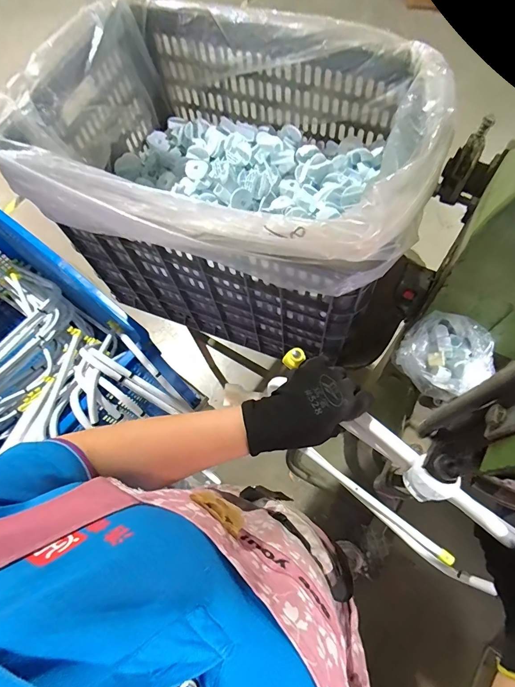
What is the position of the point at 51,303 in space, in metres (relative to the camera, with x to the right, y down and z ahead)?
(-0.773, -0.137, 1.416)

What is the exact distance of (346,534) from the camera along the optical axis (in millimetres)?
1223

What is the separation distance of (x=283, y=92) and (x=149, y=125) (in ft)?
1.091

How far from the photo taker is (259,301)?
25.22 inches

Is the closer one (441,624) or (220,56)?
(220,56)

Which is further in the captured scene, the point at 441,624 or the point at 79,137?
the point at 441,624

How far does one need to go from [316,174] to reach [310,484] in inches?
42.16

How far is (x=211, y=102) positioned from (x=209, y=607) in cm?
93.9

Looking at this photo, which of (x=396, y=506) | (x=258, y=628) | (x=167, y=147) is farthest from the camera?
(x=396, y=506)

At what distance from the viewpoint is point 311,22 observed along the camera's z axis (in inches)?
24.62

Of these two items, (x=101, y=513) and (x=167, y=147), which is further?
(x=167, y=147)

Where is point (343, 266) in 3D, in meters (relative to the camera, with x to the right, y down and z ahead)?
(0.107, -0.089, 0.438)

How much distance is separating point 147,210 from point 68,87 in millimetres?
369

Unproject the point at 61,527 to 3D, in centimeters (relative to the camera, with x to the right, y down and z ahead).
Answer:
(-10.8, 10.4, 19.5)

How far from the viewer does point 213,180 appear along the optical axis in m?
0.755

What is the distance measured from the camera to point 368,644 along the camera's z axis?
1038 millimetres

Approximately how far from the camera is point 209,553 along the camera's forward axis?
20.0 cm

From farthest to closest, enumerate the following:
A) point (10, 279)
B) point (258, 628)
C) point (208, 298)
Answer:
point (10, 279), point (208, 298), point (258, 628)

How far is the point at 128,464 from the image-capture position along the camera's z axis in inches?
13.54

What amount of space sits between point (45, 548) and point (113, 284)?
73.4 centimetres

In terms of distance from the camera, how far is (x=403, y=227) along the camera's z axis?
1.423 feet

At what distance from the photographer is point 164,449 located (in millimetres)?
357

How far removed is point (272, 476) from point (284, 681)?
48.99 inches
